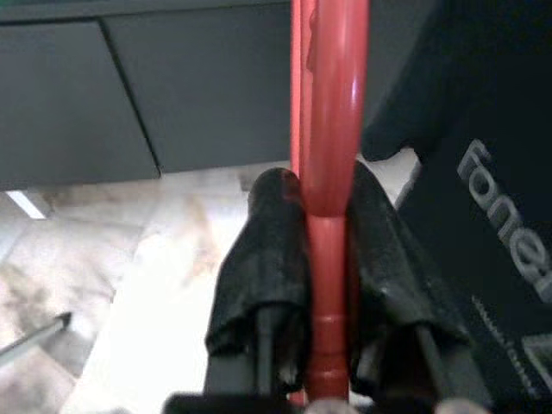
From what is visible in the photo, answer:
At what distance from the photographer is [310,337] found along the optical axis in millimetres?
58

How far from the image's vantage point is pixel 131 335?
0.761 m

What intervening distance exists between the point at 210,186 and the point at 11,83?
541 millimetres

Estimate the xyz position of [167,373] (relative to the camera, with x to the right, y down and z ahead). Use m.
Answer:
(-0.224, 0.354, 0.713)

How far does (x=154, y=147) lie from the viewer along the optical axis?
2.169ft

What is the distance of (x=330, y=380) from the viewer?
2.56 inches

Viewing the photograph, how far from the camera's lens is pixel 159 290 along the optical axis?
0.821 metres

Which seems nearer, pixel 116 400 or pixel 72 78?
pixel 72 78

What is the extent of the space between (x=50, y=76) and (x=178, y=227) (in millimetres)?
485

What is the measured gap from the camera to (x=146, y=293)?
32.13 inches

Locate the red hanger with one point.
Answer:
[329, 173]

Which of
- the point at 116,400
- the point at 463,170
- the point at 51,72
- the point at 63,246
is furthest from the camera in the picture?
the point at 63,246

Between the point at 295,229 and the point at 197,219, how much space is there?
0.899 m

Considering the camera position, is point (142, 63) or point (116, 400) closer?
point (142, 63)

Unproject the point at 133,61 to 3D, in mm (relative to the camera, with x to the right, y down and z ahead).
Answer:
(-213, -210, 517)

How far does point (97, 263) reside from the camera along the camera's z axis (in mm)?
864

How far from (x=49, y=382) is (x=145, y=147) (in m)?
0.523

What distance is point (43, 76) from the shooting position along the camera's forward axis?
51.3cm
